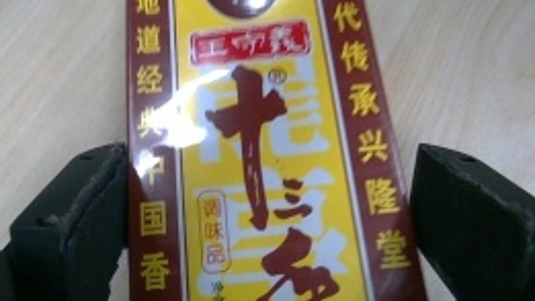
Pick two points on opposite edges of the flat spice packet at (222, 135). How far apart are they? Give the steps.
Physical size ≈ 5.5 cm
Edge pixels: (127, 138), (390, 131)
Apparent size = √((390 − 127)² + (138 − 131)²) = 263 px
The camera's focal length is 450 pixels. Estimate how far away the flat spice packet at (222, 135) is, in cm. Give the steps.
Distance = focal length × physical size / apparent size = 450 × 5.5 / 263 = 9.4 cm
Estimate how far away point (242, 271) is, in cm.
8.7
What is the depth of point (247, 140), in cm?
9.6
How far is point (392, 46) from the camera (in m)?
0.13
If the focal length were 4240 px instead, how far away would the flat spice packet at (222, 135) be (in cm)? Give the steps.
Distance = focal length × physical size / apparent size = 4240 × 5.5 / 263 = 88.7 cm
